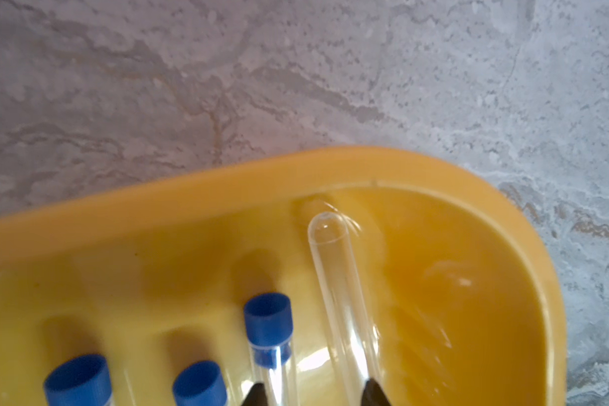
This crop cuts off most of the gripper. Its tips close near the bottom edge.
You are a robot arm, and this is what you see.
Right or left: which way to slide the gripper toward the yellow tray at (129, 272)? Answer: left
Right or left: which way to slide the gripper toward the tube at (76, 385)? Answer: left
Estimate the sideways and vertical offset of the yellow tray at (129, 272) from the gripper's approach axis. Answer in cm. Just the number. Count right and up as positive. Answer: (-5.7, 2.6)
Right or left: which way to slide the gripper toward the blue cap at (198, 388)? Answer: left
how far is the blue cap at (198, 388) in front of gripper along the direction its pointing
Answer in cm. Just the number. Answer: 0.7
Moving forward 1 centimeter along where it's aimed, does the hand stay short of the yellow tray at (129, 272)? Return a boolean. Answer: true
